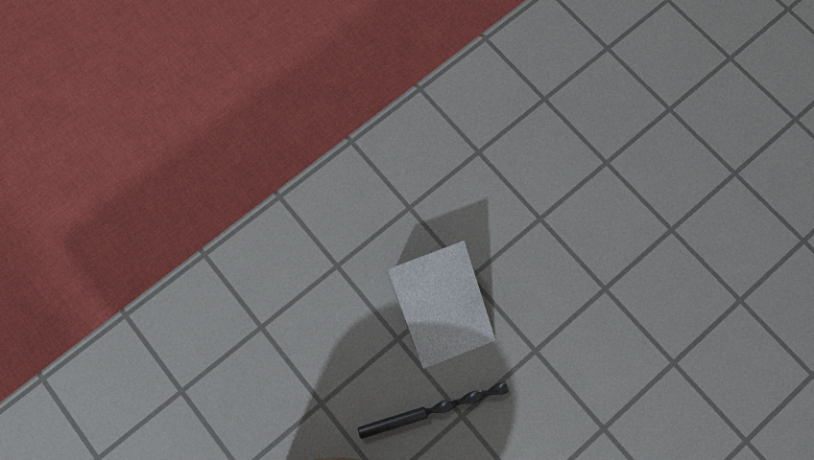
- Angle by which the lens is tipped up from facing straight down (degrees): 15
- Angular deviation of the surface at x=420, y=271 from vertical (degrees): 61
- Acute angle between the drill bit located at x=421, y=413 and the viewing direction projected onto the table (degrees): 72
